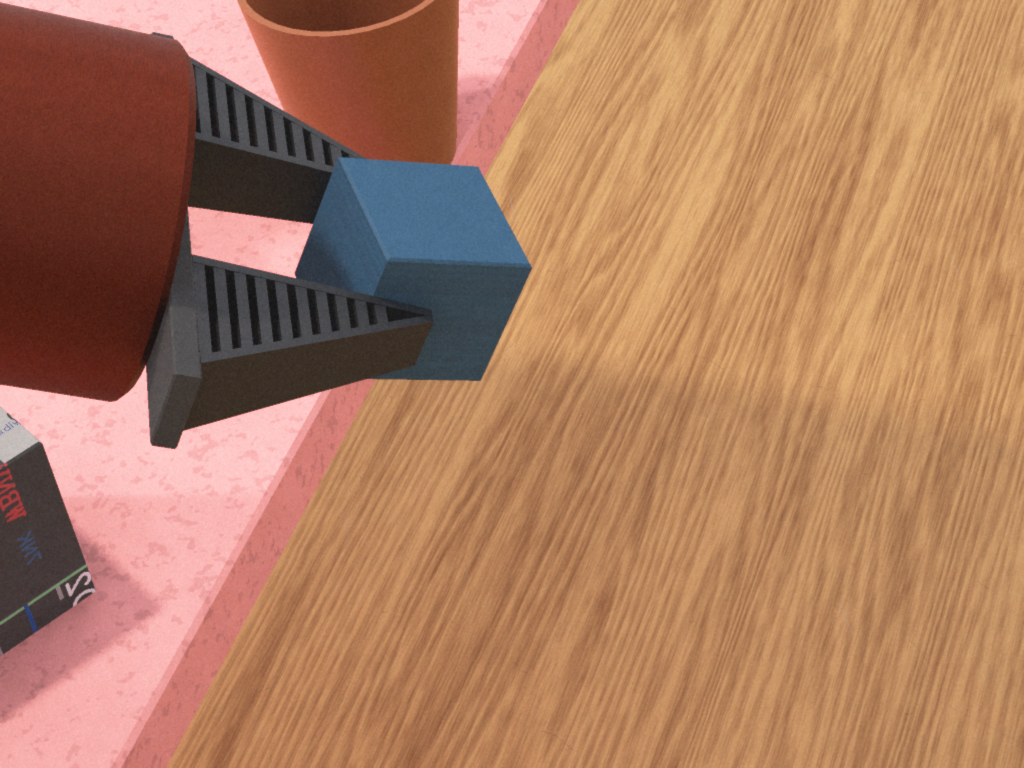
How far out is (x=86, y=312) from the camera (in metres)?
0.49

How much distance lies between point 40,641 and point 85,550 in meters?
0.04

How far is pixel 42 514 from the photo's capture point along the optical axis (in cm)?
74.4

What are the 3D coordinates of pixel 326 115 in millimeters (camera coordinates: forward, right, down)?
(880, -71, -103)

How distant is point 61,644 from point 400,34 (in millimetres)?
257

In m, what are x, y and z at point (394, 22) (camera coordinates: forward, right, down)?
(0.847, -0.043, -0.133)

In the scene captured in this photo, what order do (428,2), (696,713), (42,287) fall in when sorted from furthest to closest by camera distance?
1. (696,713)
2. (428,2)
3. (42,287)

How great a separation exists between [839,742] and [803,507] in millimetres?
219

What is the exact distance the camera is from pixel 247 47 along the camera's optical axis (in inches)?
39.46

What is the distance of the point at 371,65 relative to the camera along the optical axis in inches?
33.78

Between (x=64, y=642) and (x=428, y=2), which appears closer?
(x=64, y=642)

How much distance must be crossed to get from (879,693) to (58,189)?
1189mm

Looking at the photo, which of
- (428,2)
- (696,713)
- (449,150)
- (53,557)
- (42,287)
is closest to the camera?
(42,287)

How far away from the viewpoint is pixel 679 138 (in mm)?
2062

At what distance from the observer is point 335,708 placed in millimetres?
1635

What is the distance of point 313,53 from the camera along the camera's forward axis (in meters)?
0.85

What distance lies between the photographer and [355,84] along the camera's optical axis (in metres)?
0.86

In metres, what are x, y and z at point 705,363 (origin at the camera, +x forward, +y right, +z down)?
(1.848, 0.155, -0.016)

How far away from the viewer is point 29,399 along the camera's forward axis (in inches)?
33.59

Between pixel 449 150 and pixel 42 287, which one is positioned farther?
pixel 449 150

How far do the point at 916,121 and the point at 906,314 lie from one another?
0.25 metres

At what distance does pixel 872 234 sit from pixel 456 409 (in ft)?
1.27
